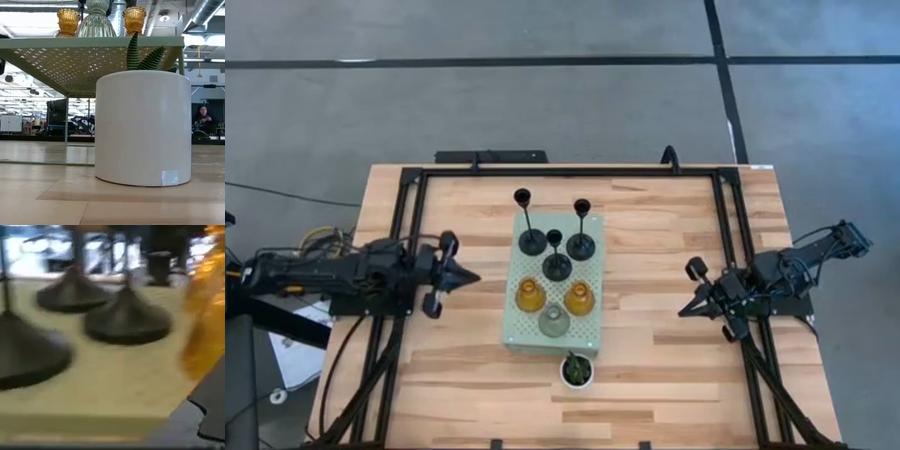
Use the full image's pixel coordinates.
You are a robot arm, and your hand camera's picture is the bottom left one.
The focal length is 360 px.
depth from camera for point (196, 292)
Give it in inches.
The camera is 12.1 in from point (196, 292).
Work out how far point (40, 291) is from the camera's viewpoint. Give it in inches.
It's 12.9 in away.
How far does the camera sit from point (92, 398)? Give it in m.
It's about 0.199 m away.
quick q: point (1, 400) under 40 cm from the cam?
Yep.
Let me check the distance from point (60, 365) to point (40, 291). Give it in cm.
It's about 12.4 cm.
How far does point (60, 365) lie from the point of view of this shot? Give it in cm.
22.1 cm from the camera.
